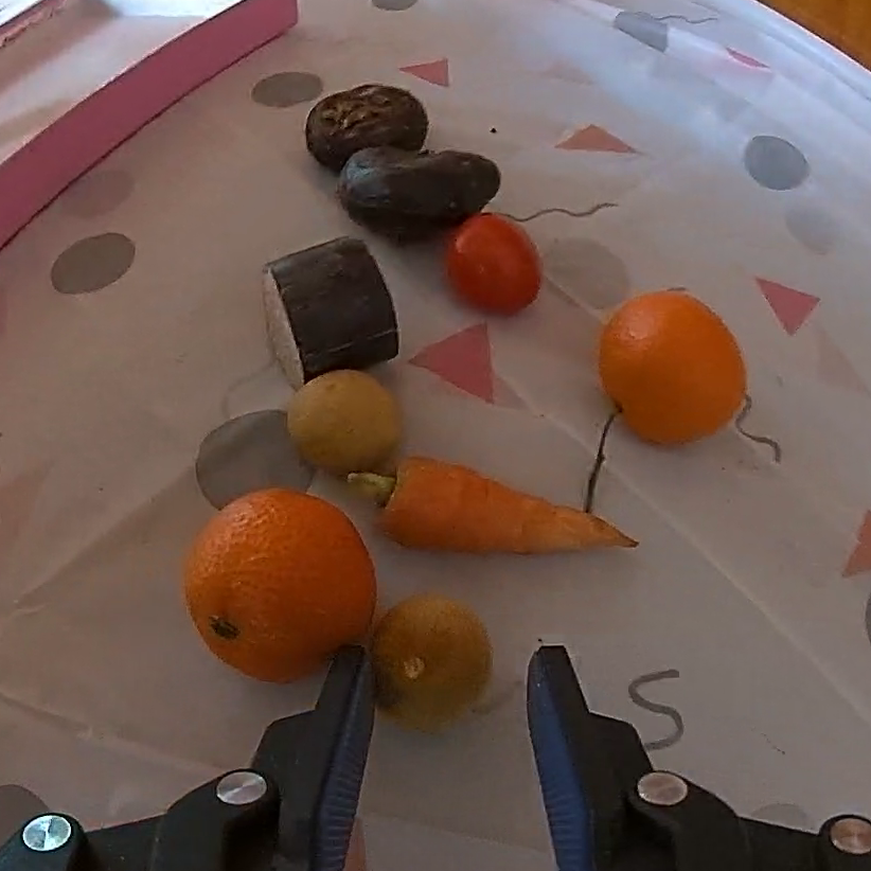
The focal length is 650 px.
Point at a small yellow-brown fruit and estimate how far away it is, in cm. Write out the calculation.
Position in the image: (432, 669)
Edge pixels: (422, 594), (443, 726)
Size in pixels = √((443 − 422)² + (726 − 594)²) = 134 px
Actual size ≈ 2.7 cm
Distance from the camera = focal length × actual size ÷ size in pixels = 650 × 2.7 ÷ 134 = 13.1 cm
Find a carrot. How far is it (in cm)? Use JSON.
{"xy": [496, 510], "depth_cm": 14.9}
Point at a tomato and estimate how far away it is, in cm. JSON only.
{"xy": [491, 263], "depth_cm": 17.6}
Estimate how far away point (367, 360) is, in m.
0.16
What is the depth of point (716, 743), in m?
0.14
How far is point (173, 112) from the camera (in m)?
0.23
